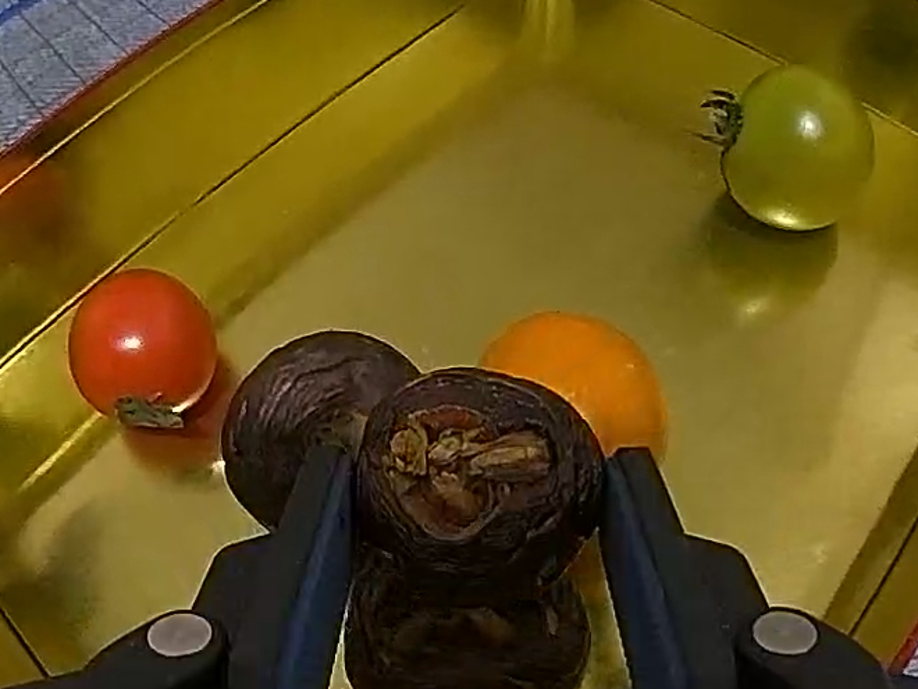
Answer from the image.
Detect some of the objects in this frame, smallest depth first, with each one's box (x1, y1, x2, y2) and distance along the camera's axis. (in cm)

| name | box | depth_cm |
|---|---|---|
| orange fruit | [481, 310, 666, 455] | 13.9 |
| red tomato | [68, 269, 217, 427] | 15.3 |
| green tomato | [705, 64, 873, 231] | 17.2 |

